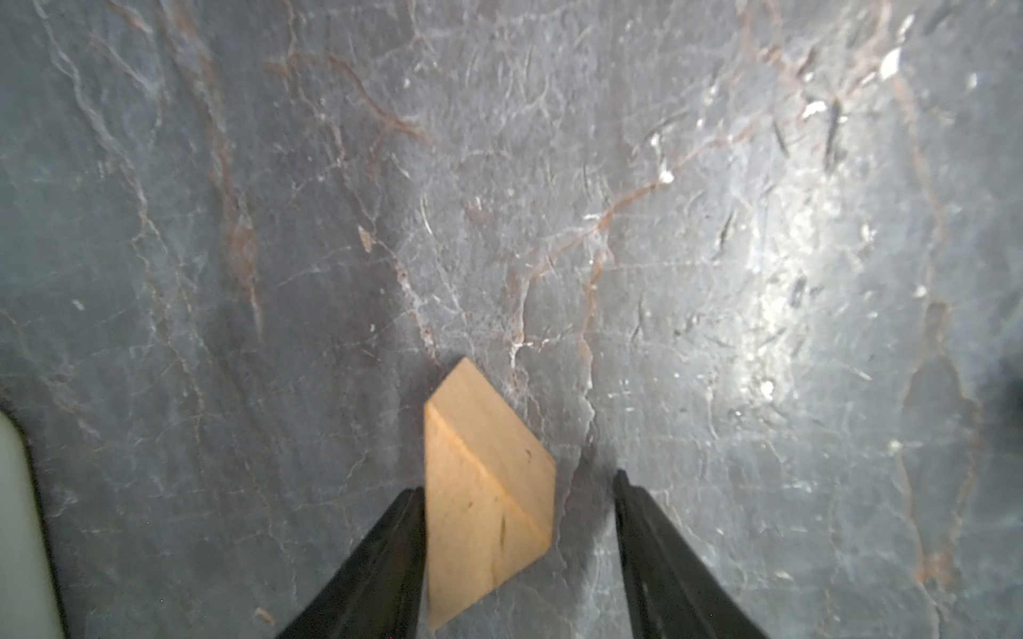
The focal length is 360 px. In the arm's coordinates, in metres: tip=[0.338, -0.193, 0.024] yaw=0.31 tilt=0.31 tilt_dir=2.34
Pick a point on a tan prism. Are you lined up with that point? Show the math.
Tan prism: at (486, 498)
Where the gripper would land: (516, 512)
Offset right in the image ≈ -0.003 m
Offset up in the image ≈ 0.016 m
Image right, in the arm's axes = (cos(yaw), sin(yaw)) = (cos(0.31), sin(0.31)) = (0.952, 0.305)
Image up, in the arm's axes = (-sin(yaw), cos(yaw)) = (-0.305, 0.952)
Move = offset right × image right + offset up × image up = -0.003 × (0.952, 0.305) + 0.016 × (-0.305, 0.952) = (-0.008, 0.014) m
Goal = tip + move = (0.338, -0.193) + (-0.008, 0.014) = (0.330, -0.179) m
Length of the move = √((-0.008)² + 0.014²) = 0.016 m
Lined up (within 0.02 m)? 0.016 < 0.02, so yes
